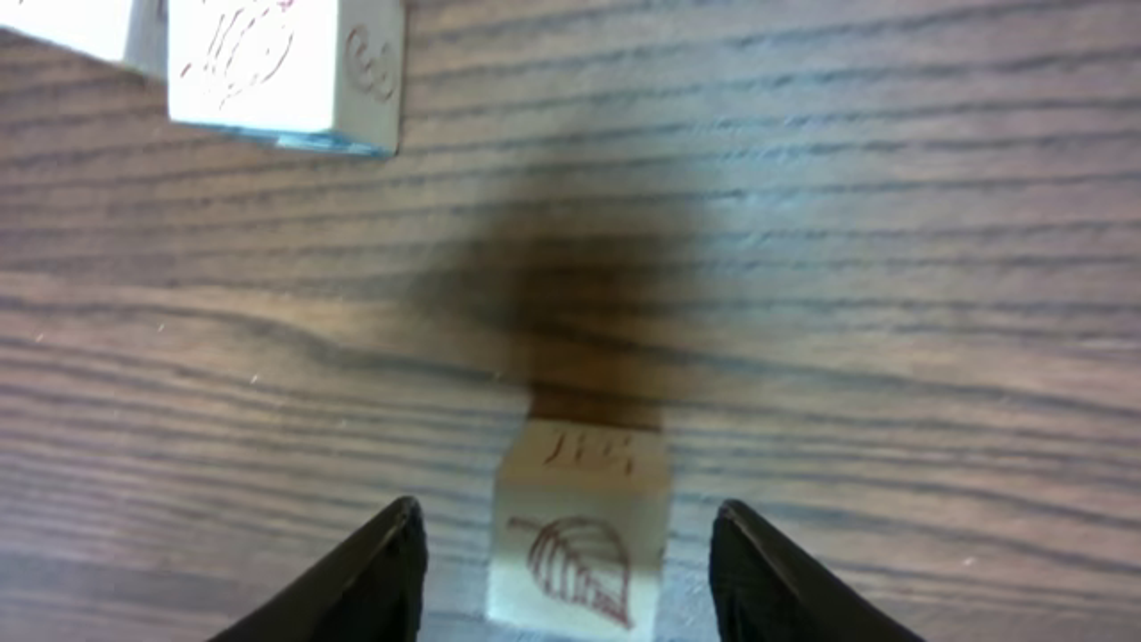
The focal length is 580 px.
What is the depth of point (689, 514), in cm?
12.6
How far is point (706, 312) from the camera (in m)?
0.12
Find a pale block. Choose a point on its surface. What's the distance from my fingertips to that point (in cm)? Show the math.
Where the fingertips would meet: pixel (564, 531), depth ≈ 9.5 cm
Pale block: pixel (580, 525), depth ≈ 9.7 cm
Forward = object depth - fingertip depth = 9.7 - 9.5 = 0.2 cm
Right of the fingertips ≈ 0.3 cm
Down from the fingertips ≈ 0.0 cm
Total distance = sqrt(forward^2 + right^2 + down^2) = sqrt(0.2^2 + 0.3^2 + 0.0^2) = 0.4 cm
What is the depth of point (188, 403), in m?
0.14
